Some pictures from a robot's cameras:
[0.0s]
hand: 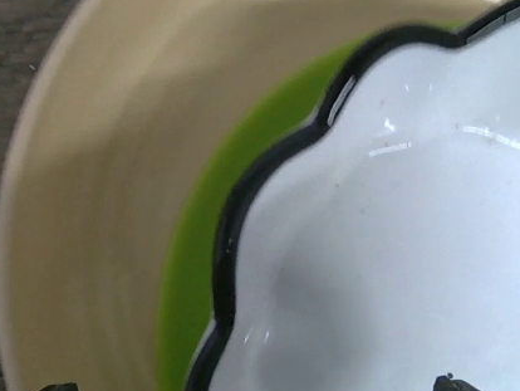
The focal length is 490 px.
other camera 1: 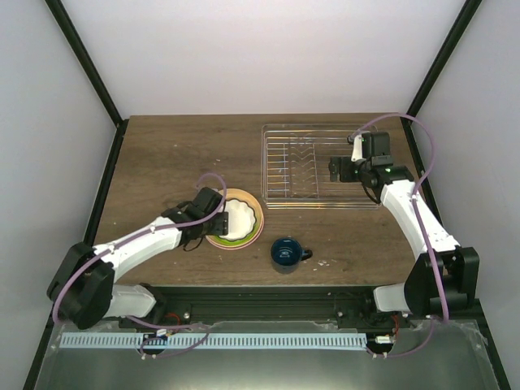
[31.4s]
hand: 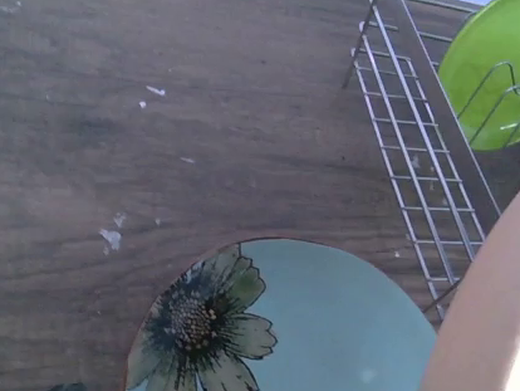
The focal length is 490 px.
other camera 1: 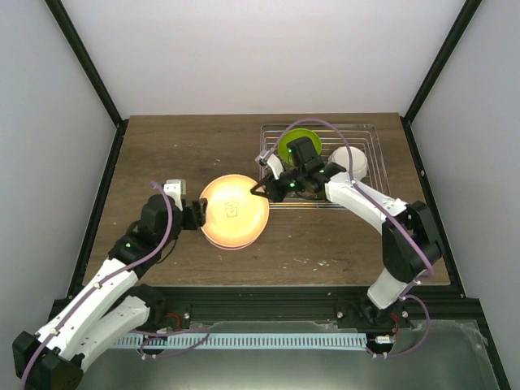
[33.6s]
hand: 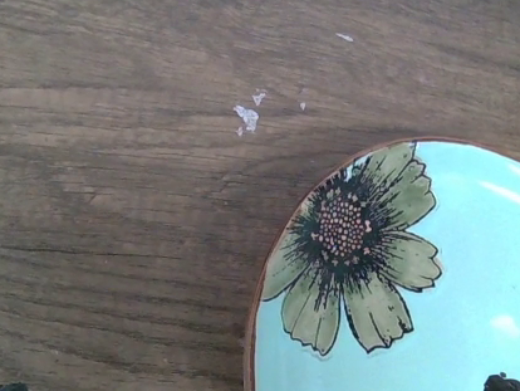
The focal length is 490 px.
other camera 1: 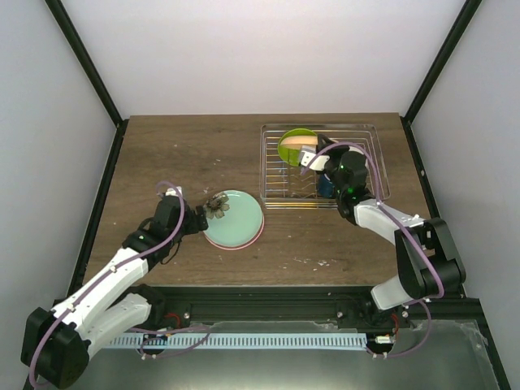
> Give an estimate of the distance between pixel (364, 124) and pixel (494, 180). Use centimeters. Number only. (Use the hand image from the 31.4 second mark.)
13.6
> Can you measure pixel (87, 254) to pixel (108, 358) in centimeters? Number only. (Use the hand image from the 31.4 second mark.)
6.6
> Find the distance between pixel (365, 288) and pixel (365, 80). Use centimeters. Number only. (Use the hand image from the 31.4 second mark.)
25.7
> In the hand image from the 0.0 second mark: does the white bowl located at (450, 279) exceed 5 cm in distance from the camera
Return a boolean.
True
